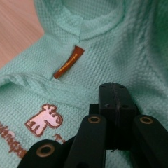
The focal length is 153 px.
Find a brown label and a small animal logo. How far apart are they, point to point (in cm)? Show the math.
Brown label: pixel (68, 62), depth ≈ 13.1 cm
Small animal logo: pixel (43, 117), depth ≈ 11.4 cm
Offset in the image plane ≈ 4.7 cm
Depth offset = 13.1 - 11.4 = 1.7 cm
Total distance = √(offset in the image plane² + depth offset²) = √(4.7² + 1.7²) = 5.0 cm
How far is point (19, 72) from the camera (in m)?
0.13
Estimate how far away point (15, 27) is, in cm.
15.9
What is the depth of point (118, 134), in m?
0.07
